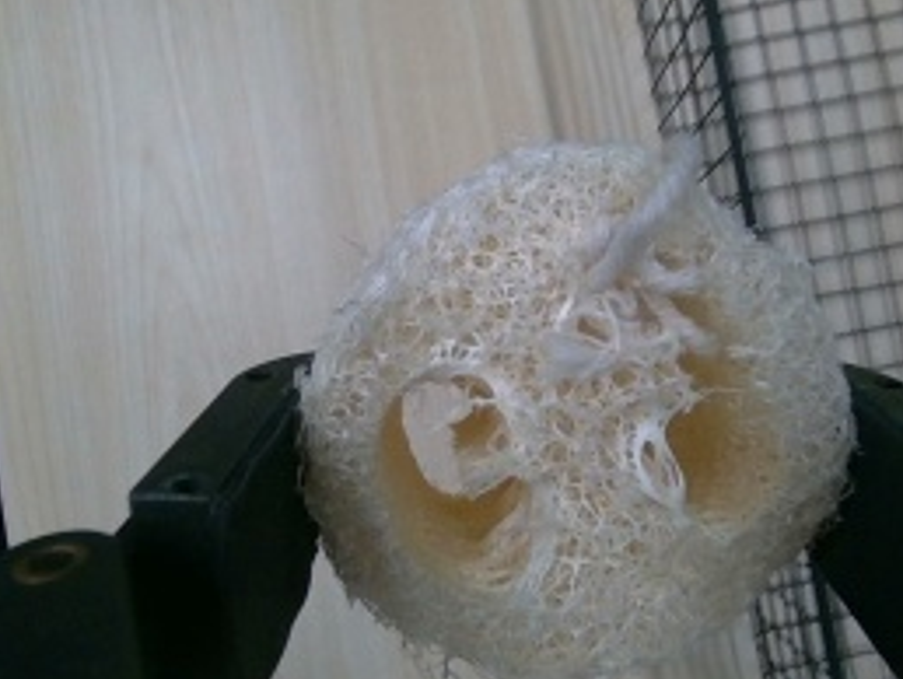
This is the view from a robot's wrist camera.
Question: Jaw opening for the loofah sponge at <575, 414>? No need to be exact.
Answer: 5 cm

